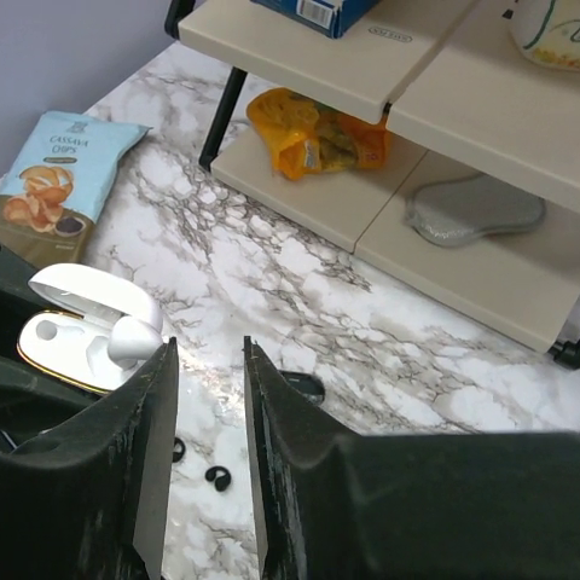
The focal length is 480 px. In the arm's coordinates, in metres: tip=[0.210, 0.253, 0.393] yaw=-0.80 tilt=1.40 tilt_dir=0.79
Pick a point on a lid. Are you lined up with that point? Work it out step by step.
Lid: pixel (79, 289)
Spot straight below the gripper: (270, 499)
Gap right in the picture ≈ -0.048 m
Gap up in the picture ≈ 0.028 m
Picture right, in the arm's axes = (cos(yaw), sin(yaw)) = (cos(-0.80), sin(-0.80)) = (0.697, -0.717)
Picture up, in the arm's axes = (-sin(yaw), cos(yaw)) = (0.717, 0.697)
Move = gap right * picture right + gap up * picture up = -0.048 * (0.697, -0.717) + 0.028 * (0.717, 0.697) = (-0.013, 0.054) m
New position = tip + move = (0.210, 0.253) + (-0.013, 0.054) = (0.197, 0.307) m
Length of the move = sqrt((-0.013)^2 + 0.054^2) = 0.056 m
Lined up (within 0.02 m)? 0.056 >= 0.02, so no
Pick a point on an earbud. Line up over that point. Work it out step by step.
Earbud: pixel (133, 341)
Spot straight below the gripper: (270, 499)
Gap right in the picture ≈ -0.027 m
Gap up in the picture ≈ 0.008 m
Picture right, in the arm's axes = (cos(yaw), sin(yaw)) = (cos(-0.80), sin(-0.80)) = (0.697, -0.717)
Picture up, in the arm's axes = (-sin(yaw), cos(yaw)) = (0.717, 0.697)
Move = gap right * picture right + gap up * picture up = -0.027 * (0.697, -0.717) + 0.008 * (0.717, 0.697) = (-0.013, 0.025) m
New position = tip + move = (0.210, 0.253) + (-0.013, 0.025) = (0.197, 0.278) m
Length of the move = sqrt((-0.013)^2 + 0.025^2) = 0.028 m
Already lined up (within 0.02 m)? 0.028 >= 0.02, so no
